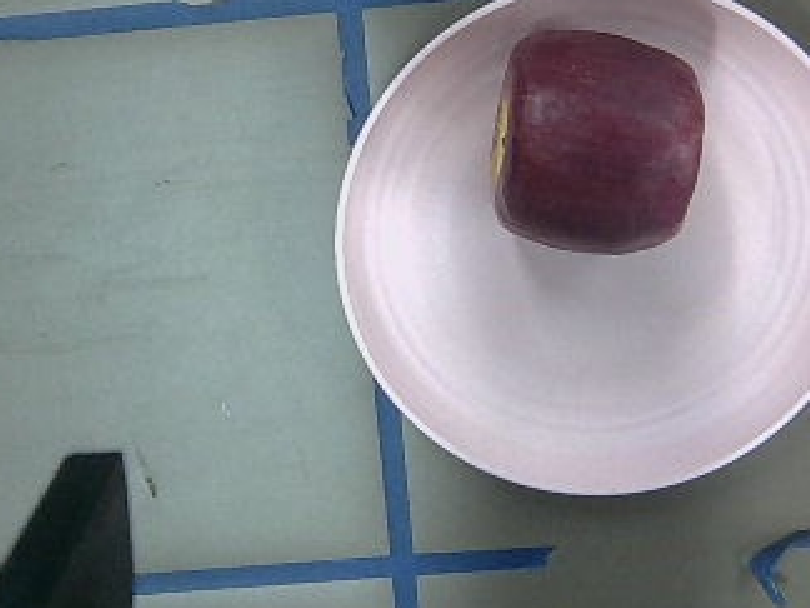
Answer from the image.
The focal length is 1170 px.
**Question:** Which way, left or right, should a helper shove the dark red apple, as seen by the camera, so the gap between it and the gripper shrinks?
A. right
B. left
**Answer:** B

**Question:** What sign is the dark red apple's horizontal offset from centre if leftward counts as positive, negative or positive?
A. negative
B. positive
**Answer:** A

